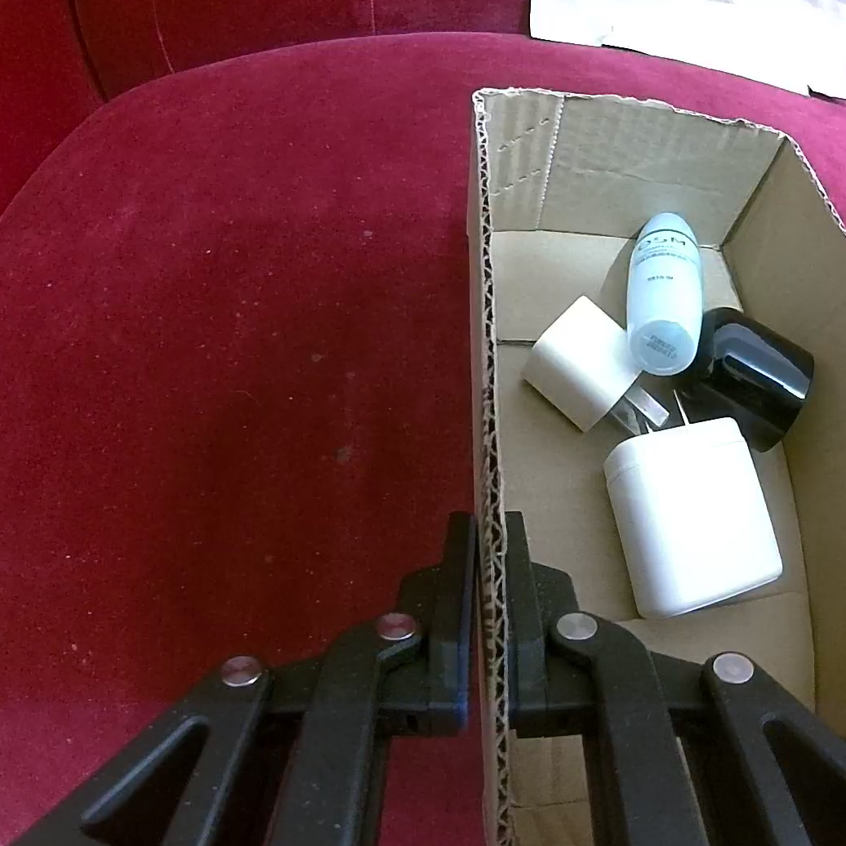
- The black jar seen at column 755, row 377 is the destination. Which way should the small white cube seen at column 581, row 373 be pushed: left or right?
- right
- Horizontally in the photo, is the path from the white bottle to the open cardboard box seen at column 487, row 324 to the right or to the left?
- left
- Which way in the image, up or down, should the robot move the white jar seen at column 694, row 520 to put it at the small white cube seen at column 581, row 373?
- up
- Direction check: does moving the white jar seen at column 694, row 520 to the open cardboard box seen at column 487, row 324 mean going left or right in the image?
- left
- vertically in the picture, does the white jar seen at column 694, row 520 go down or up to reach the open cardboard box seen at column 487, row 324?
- up
